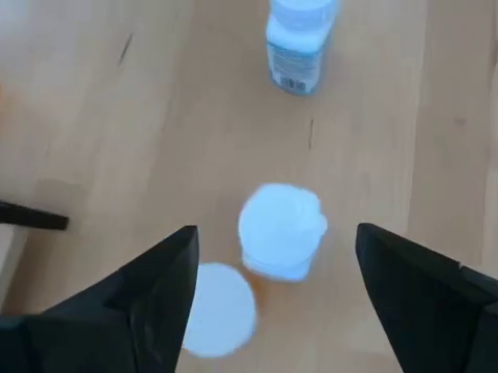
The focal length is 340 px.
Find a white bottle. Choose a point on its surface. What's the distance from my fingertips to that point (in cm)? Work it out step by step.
Where the fingertips would meet: pixel (283, 243), depth ≈ 10.9 cm
White bottle: pixel (300, 22), depth ≈ 18.7 cm
Forward = object depth − fingertip depth = 18.7 − 10.9 = 7.8 cm
Right of the fingertips ≈ 1.7 cm
Down from the fingertips ≈ -11.1 cm
Straight-line distance = √(forward² + right² + down²) = √(7.8² + 1.7² + (-11.1)²) = 13.7 cm
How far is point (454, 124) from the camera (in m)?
0.238
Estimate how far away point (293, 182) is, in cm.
24.3
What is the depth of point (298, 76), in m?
0.233
